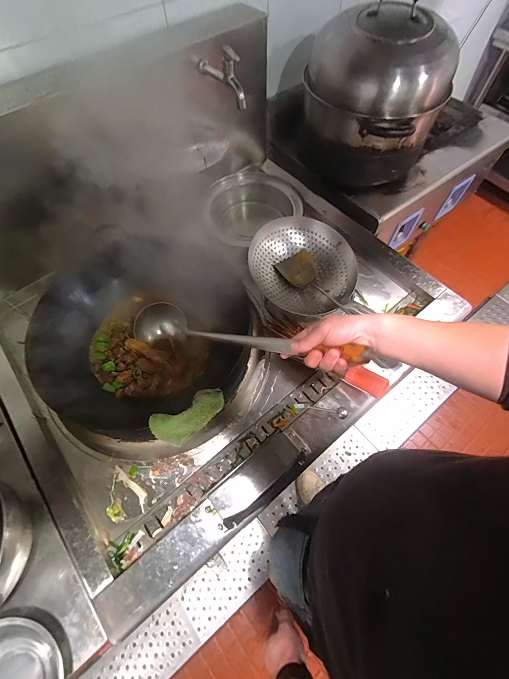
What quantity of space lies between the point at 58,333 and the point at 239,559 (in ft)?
3.719

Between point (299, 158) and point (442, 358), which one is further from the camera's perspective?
point (299, 158)

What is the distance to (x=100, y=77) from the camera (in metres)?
0.734

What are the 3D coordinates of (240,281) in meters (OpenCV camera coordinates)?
(-0.029, -0.119, 0.623)

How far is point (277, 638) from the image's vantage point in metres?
0.491

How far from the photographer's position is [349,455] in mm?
1403

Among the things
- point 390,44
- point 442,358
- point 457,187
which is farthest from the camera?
point 457,187

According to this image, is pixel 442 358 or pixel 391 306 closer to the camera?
pixel 442 358

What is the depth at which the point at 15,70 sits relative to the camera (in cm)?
69.4

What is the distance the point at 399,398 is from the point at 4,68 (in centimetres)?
174.4

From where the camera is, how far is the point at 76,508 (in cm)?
64.5

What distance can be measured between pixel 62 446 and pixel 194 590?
894 mm

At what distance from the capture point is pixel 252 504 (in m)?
0.558

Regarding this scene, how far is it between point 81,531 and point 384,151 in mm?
1188

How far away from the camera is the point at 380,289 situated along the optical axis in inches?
34.06

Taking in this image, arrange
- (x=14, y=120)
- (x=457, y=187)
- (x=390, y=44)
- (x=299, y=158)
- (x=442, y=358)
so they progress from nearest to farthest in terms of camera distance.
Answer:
1. (x=442, y=358)
2. (x=14, y=120)
3. (x=390, y=44)
4. (x=299, y=158)
5. (x=457, y=187)

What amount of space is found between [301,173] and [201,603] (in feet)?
5.479

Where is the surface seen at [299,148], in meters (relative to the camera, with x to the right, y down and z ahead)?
(0.160, -0.688, 1.107)

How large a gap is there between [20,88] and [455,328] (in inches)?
35.21

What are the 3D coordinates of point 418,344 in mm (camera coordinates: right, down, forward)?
(219, 7, 411)

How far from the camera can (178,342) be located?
0.703 meters

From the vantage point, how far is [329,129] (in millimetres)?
887

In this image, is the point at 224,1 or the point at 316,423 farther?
the point at 224,1
